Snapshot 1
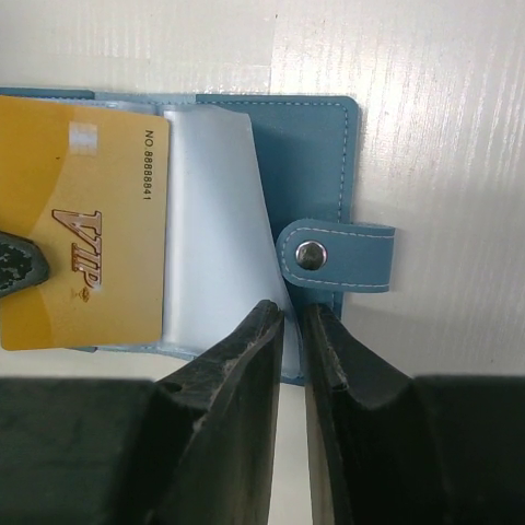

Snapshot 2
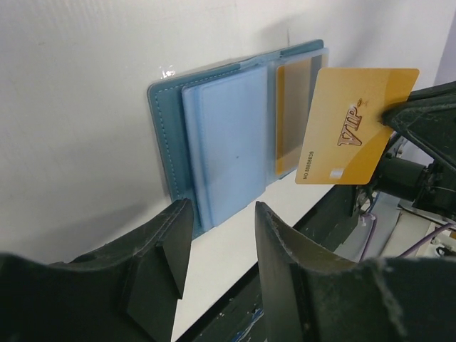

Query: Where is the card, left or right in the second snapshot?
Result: Right
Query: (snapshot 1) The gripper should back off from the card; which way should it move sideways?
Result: Right
